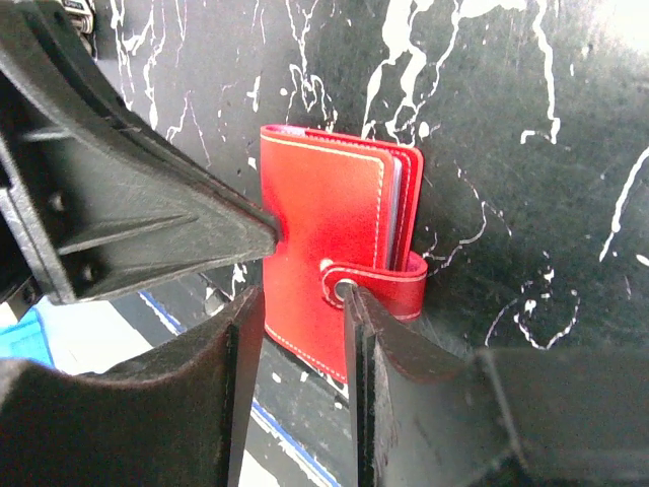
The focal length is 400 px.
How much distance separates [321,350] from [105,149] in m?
0.118

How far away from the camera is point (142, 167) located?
137 mm

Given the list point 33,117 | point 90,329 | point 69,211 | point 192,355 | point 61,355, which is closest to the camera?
point 192,355

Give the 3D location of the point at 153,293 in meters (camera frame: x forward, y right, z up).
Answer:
(0.344, -0.149, -0.040)

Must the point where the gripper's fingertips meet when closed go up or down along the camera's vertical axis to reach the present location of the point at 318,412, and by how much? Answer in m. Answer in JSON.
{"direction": "down", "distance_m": 0.083}

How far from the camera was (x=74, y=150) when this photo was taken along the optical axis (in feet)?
0.437

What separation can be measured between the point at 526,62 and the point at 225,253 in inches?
4.92

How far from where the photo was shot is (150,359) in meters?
0.077

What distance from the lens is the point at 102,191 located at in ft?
0.467

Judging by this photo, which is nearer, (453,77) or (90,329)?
(453,77)

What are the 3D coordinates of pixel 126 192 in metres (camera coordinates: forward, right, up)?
(0.144, -0.072, 0.020)

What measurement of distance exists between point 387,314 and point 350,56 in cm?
10.4

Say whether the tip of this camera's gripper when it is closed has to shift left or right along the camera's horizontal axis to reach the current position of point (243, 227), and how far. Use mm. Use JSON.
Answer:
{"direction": "left", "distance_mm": 24}

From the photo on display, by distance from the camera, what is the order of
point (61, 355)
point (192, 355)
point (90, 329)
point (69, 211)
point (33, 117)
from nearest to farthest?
point (192, 355)
point (33, 117)
point (69, 211)
point (90, 329)
point (61, 355)

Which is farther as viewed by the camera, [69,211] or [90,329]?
[90,329]

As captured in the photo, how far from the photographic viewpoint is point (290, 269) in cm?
18.2

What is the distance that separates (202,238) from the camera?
0.520 feet

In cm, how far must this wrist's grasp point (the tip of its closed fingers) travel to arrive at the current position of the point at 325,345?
4.1

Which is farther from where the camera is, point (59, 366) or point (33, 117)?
point (59, 366)

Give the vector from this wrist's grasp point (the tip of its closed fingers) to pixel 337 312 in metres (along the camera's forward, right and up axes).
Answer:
(0.019, 0.013, -0.011)

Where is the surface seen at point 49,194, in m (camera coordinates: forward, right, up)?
(0.135, -0.095, 0.018)

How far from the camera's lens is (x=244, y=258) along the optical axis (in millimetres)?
167

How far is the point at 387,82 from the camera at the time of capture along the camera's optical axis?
0.149m

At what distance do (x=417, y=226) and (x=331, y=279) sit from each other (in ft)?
0.131

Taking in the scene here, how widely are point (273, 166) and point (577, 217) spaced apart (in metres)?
0.114

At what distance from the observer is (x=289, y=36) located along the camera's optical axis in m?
0.171
